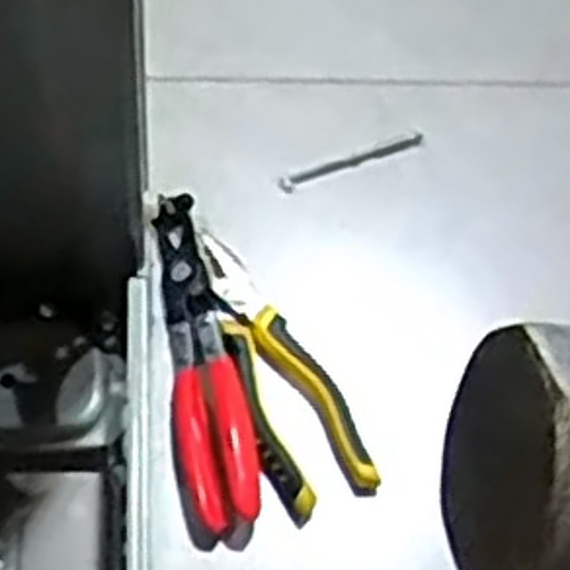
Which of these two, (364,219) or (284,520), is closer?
(284,520)

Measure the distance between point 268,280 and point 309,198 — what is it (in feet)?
0.24

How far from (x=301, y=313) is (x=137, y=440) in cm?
18.0

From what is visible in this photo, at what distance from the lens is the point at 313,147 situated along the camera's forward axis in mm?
806

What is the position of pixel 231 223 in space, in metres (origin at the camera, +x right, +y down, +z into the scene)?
(-0.034, -0.038, 0.773)

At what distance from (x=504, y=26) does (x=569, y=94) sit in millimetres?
126

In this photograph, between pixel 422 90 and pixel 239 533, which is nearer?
pixel 239 533

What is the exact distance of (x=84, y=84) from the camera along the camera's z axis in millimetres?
555

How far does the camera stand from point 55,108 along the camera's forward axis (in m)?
0.58

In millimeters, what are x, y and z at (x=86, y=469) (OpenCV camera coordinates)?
(-115, 107, 700)

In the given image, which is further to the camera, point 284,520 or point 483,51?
point 483,51

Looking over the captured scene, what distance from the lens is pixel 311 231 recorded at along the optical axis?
797 mm

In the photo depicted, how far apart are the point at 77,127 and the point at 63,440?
0.20 metres

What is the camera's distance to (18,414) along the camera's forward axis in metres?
0.70

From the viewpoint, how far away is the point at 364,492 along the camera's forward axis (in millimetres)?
714

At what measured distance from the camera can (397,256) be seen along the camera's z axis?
0.81 metres

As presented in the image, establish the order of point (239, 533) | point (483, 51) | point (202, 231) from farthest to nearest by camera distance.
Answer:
1. point (483, 51)
2. point (202, 231)
3. point (239, 533)

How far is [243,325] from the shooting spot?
734mm

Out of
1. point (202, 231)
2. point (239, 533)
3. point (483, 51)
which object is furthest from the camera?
point (483, 51)

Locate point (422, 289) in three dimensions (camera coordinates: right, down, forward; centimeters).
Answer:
(9.0, 0.4, 81.1)

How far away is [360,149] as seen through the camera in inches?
31.84

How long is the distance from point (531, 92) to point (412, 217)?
0.12m

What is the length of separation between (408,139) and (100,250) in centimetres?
23.9
